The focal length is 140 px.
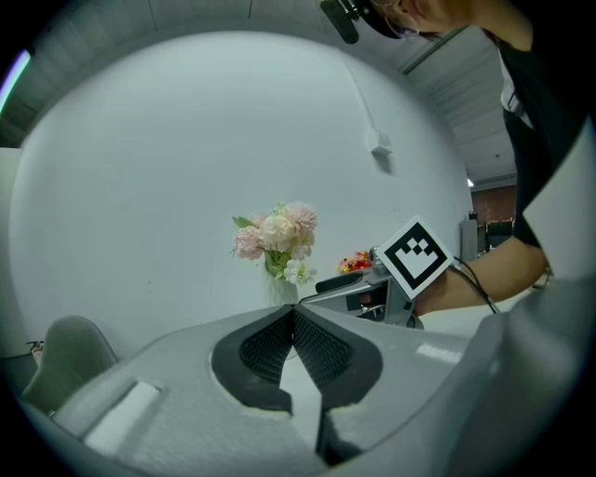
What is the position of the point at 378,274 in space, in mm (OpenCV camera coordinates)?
(98, 45, 154)

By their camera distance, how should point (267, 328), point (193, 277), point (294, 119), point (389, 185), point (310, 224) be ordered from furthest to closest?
1. point (389, 185)
2. point (294, 119)
3. point (193, 277)
4. point (310, 224)
5. point (267, 328)

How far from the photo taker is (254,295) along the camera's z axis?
326mm

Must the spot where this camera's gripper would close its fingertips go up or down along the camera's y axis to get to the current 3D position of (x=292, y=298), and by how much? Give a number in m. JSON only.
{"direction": "down", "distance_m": 0.049}

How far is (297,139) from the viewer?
36.8cm

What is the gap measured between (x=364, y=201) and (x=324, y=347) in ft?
1.490

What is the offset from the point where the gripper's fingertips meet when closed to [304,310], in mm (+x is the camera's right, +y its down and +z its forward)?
(-2, 3, -10)

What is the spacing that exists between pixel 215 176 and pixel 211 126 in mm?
166

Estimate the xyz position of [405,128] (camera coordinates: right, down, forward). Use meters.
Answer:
(0.611, -0.620, 0.557)

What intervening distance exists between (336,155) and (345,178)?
0.270ft

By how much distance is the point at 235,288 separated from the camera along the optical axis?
0.314 metres

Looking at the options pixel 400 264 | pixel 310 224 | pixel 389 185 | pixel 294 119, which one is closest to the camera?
pixel 400 264

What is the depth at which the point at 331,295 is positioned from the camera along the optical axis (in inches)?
6.13

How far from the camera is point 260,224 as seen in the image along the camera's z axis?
0.177 metres

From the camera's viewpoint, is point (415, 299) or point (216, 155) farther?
point (216, 155)

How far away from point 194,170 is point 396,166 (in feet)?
2.398

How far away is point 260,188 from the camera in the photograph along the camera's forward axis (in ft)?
1.105

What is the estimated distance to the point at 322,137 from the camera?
1.291 feet

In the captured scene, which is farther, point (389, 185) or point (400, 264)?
point (389, 185)

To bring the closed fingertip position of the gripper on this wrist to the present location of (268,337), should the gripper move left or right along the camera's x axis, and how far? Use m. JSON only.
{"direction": "left", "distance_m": 0.026}

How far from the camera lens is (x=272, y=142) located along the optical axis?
34.7 cm

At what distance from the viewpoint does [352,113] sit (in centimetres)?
43.9

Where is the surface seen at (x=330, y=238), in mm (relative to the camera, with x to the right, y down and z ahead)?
(92, 5, 389)

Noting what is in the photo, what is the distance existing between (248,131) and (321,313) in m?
0.450

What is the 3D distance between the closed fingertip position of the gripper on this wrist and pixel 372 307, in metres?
0.092

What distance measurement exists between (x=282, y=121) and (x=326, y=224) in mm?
342

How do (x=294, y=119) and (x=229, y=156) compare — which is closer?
(x=229, y=156)
